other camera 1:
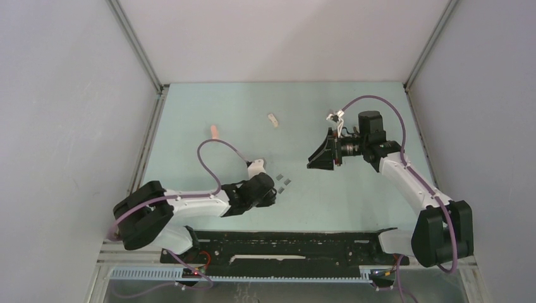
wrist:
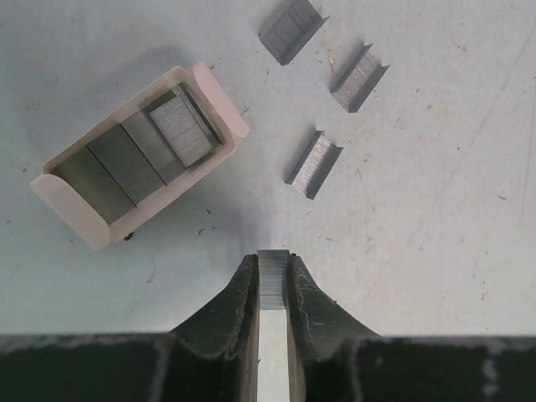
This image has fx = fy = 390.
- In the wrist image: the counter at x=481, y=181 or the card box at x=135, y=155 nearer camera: card box
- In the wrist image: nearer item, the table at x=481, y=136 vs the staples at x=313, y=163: staples
